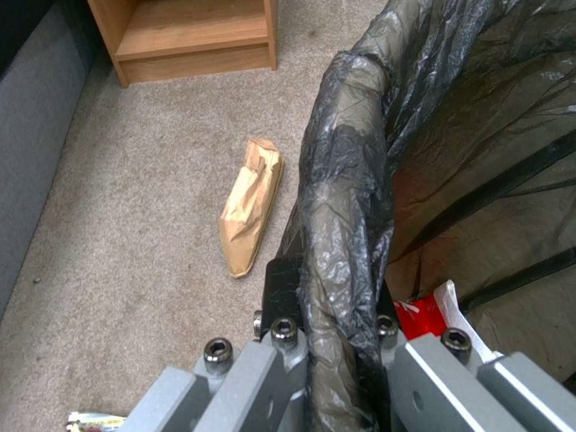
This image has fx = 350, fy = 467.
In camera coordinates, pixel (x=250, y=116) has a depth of 30.5 inches.
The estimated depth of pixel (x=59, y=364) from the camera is 20.8 inches.
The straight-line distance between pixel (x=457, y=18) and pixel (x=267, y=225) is 18.7 inches.
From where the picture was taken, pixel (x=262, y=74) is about 33.3 inches away.
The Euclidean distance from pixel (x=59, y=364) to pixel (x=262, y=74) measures 23.8 inches.
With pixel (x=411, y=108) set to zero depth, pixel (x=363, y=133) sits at -1.7 inches.
